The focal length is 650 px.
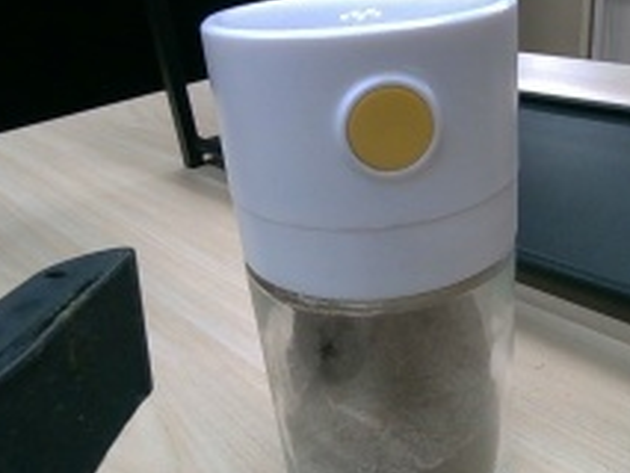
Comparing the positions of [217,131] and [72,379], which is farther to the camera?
[217,131]

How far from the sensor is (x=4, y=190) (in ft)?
1.466

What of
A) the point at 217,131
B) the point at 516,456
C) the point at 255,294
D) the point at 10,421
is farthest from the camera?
the point at 217,131

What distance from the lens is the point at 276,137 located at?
4.69 inches

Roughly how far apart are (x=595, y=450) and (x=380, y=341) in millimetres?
109

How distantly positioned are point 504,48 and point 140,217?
0.307 meters

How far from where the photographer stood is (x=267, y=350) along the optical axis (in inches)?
6.19

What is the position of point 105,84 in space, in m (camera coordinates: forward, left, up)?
(1.306, 0.404, 0.298)

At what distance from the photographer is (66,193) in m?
0.431

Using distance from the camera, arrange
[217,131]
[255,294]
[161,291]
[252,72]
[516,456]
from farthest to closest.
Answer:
[217,131], [161,291], [516,456], [255,294], [252,72]

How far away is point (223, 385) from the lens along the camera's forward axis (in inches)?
9.77

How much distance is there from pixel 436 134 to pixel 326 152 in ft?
0.065

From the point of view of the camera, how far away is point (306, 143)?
11.6 cm

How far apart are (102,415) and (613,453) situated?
168mm

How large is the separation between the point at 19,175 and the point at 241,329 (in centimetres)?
26.7

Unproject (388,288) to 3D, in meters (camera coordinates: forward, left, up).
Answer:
(0.127, -0.015, -0.010)

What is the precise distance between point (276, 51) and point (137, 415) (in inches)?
6.58

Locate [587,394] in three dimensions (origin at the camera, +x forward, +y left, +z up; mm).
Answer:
(220, -97, -56)

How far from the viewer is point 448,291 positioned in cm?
12.8

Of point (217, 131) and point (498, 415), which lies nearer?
point (498, 415)

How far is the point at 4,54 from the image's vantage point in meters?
1.186

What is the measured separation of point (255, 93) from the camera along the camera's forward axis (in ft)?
0.388

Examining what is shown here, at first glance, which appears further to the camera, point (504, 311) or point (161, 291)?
point (161, 291)
